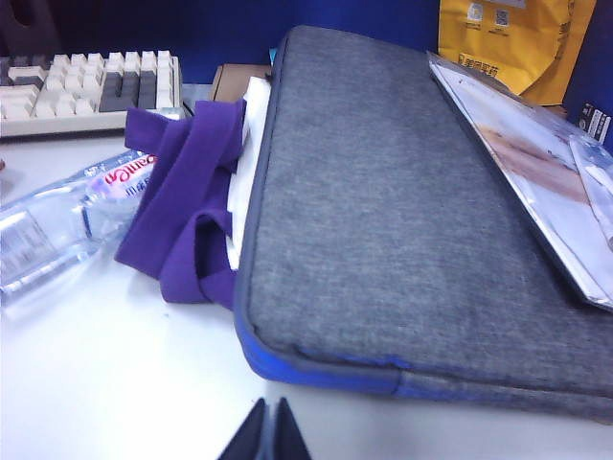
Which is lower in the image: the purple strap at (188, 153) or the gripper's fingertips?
The gripper's fingertips are lower in the image.

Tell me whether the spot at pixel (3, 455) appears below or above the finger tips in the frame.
The spot at pixel (3, 455) appears below the finger tips in the frame.

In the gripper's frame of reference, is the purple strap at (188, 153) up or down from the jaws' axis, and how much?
Move 34 mm down.

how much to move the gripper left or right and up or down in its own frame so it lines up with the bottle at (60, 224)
Move 169 mm left and 74 mm down.

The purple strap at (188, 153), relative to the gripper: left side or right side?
Left.

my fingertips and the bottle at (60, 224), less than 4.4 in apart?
no

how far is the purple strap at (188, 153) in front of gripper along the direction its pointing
Around 226 mm forward.

